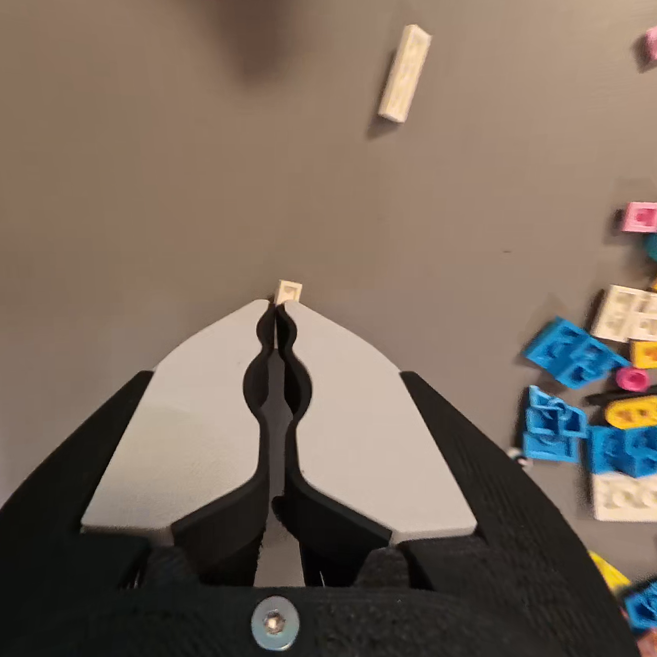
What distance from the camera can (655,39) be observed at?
4.87 inches

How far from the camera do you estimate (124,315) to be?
165 mm

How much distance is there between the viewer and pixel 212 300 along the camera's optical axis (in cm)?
15.9

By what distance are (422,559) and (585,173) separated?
4.87 inches

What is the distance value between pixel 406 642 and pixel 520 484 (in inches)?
1.39

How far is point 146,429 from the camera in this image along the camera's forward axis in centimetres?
7.5

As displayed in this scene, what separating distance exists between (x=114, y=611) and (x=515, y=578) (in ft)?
0.171

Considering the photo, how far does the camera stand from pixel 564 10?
0.127 meters

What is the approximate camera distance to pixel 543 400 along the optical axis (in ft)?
0.484

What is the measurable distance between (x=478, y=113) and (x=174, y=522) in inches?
5.42

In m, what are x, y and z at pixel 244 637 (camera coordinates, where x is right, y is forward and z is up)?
(-0.010, 0.047, -0.035)

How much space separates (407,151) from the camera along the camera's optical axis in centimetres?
14.0

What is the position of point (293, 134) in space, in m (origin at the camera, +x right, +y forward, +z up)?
(-0.013, 0.142, 0.065)

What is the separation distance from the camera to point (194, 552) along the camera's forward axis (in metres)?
0.065

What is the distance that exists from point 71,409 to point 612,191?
218mm

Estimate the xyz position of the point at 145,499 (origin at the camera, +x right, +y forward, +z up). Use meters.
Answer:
(-0.029, 0.063, -0.027)

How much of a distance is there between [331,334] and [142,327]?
9.7cm

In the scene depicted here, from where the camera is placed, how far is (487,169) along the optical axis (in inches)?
5.44
